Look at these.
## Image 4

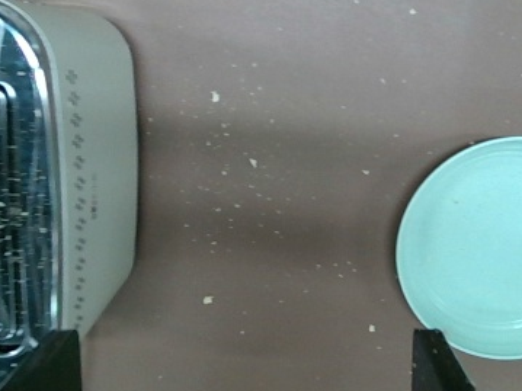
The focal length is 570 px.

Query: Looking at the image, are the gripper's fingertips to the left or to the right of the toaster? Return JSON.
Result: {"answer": "right"}
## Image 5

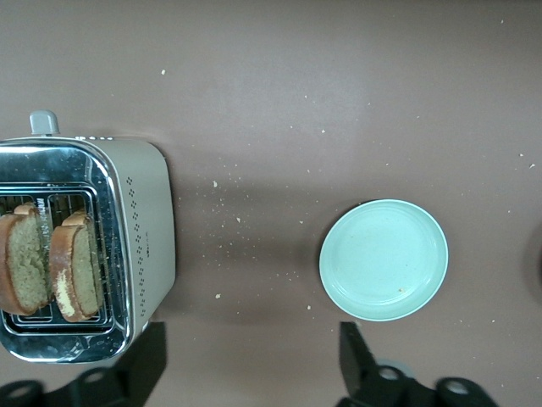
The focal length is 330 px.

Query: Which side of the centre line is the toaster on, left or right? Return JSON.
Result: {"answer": "left"}
